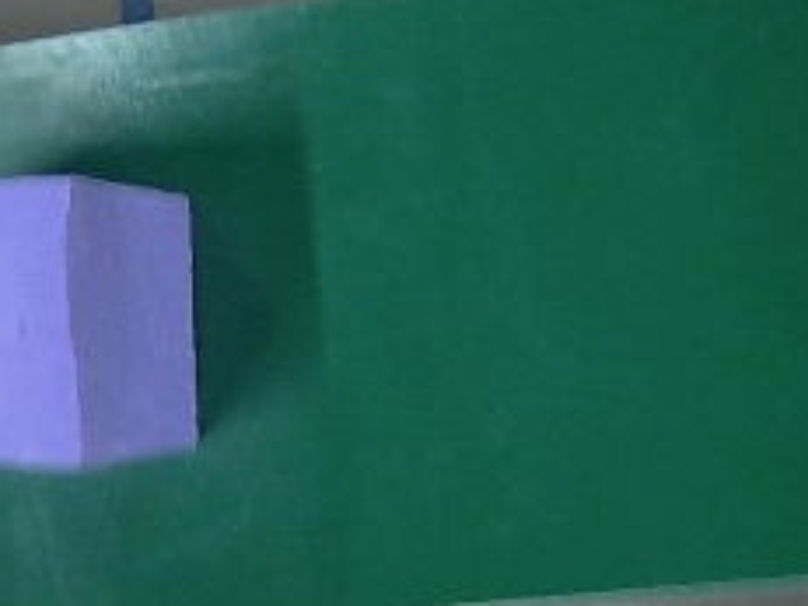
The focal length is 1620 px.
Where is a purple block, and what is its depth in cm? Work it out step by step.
Pixel: (12, 313)
Edges: (8, 181), (19, 465)
Size in the image = √((19 − 8)² + (465 − 181)²) = 284 px
True size ≈ 6.5 cm
Distance from the camera = focal length × true size / size in the image = 1620 × 6.5 / 284 = 37.1 cm
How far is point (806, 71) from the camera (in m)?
0.367
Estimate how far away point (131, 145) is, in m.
0.399
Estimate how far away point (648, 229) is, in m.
0.375
